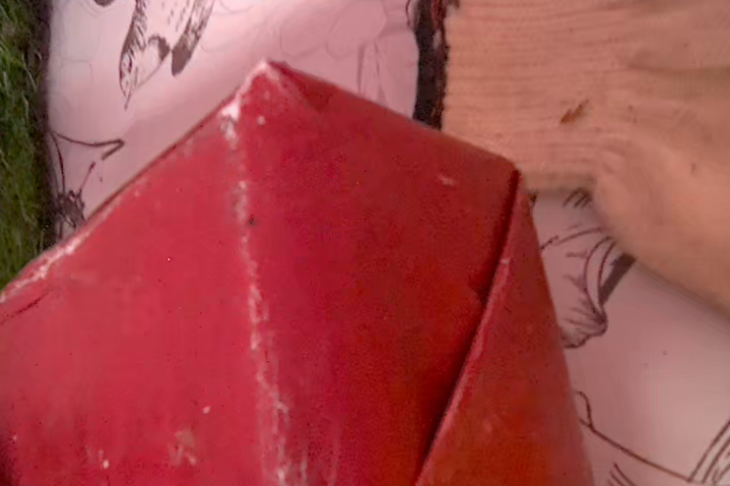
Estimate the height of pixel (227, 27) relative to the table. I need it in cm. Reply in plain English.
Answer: Pixel (227, 27) is 0.0 centimetres above the table.
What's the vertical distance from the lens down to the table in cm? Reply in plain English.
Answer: The camera is 16.3 centimetres above the table.
